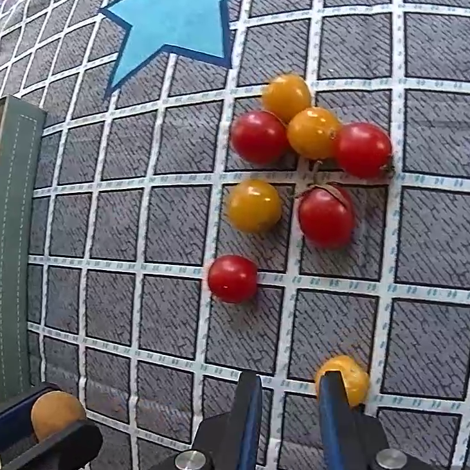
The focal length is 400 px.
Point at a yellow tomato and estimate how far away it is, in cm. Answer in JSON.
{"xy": [252, 207], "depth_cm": 15.0}
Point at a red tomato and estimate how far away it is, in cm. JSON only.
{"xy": [259, 132], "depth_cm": 14.7}
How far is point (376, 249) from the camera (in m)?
0.149
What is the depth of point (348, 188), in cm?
15.4
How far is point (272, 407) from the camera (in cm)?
16.3
